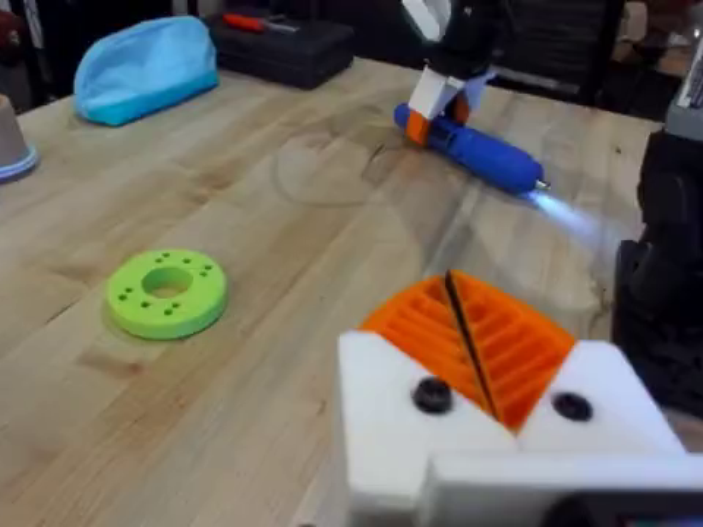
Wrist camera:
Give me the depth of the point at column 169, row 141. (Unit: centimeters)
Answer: 62.4
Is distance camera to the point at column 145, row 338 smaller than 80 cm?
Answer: yes
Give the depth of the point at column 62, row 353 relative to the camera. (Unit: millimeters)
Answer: 355
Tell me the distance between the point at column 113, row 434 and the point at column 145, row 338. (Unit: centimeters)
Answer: 7.9
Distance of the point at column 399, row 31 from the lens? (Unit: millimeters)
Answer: 1959
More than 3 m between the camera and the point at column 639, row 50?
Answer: no
